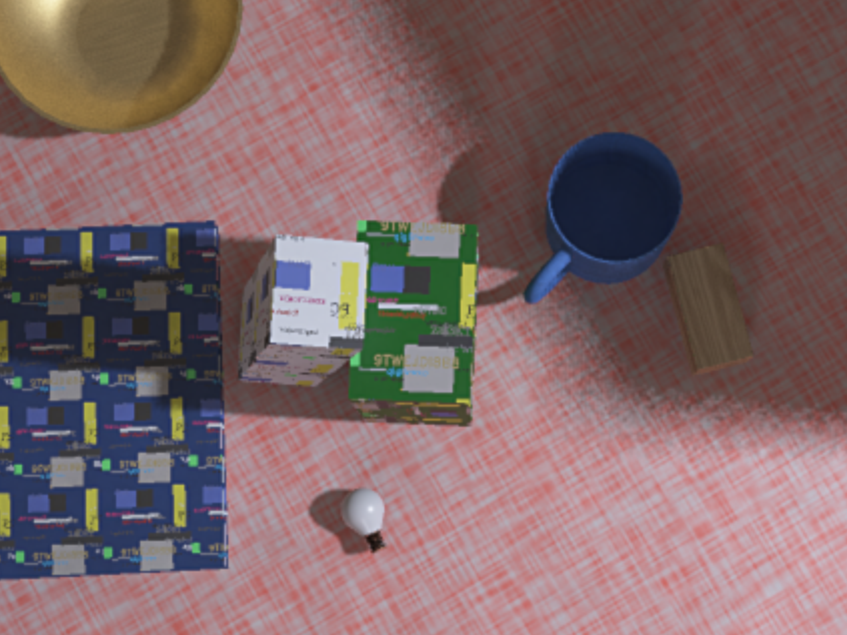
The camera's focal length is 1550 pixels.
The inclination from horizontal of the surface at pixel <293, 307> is 15 degrees.
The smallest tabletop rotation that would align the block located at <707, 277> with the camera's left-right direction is 76 degrees.
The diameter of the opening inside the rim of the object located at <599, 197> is 0.078 meters.
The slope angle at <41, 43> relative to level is 41 degrees.
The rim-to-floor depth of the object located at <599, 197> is 0.064 meters.
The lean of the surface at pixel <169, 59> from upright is 87 degrees.
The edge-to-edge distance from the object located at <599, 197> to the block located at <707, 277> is 0.005 meters.
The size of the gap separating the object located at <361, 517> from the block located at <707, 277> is 0.210 meters.
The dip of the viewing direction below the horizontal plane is 80 degrees.
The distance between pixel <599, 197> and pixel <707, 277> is 0.090 meters.
